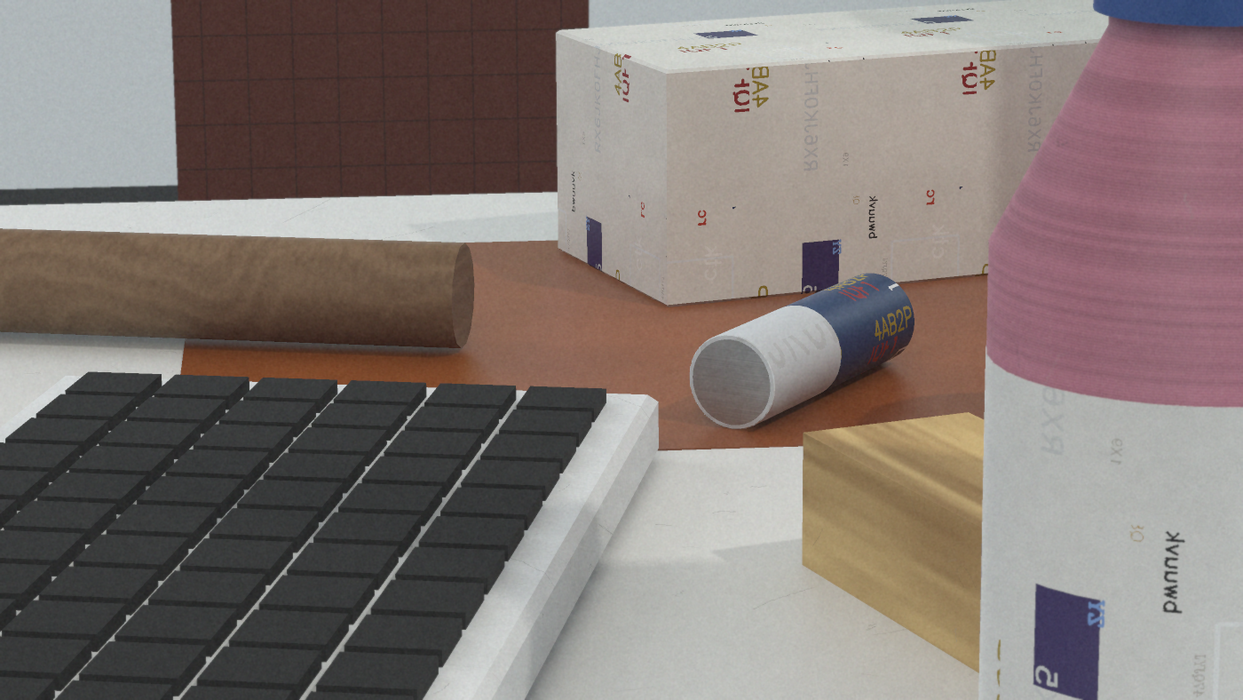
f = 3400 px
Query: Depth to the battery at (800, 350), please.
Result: Its depth is about 29.0 inches.
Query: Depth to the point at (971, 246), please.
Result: Its depth is about 34.5 inches.
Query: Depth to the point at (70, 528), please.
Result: Its depth is about 23.9 inches.
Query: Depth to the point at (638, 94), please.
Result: Its depth is about 33.5 inches.
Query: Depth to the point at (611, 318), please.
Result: Its depth is about 32.9 inches.
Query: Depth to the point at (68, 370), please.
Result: Its depth is about 31.1 inches.
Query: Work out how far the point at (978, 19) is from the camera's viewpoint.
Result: Maybe 35.9 inches.
